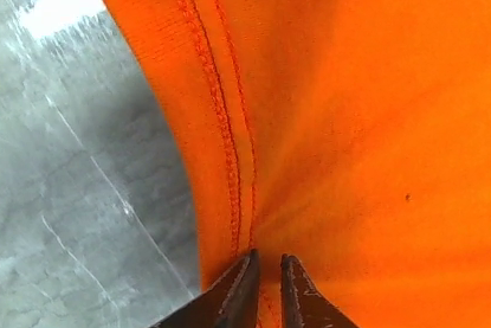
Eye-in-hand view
Seen from the camera, the stitched hem at (230, 148) lies at a depth of 0.130 m.
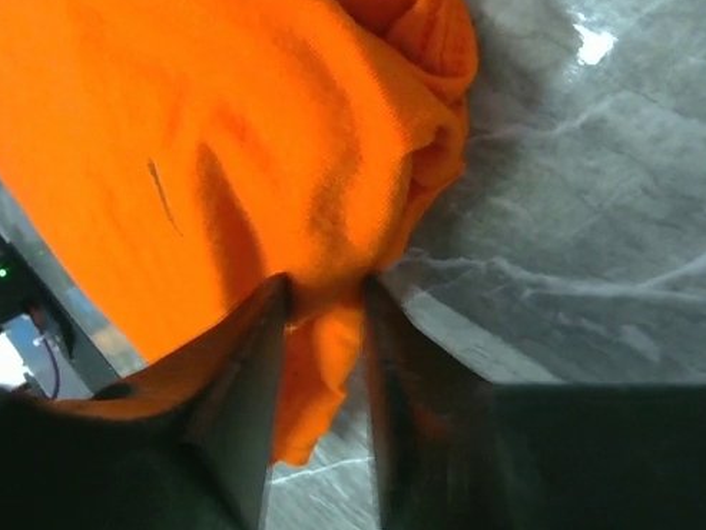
Seen from the camera, the orange cloth at (218, 121) lies at a depth of 0.138 m.
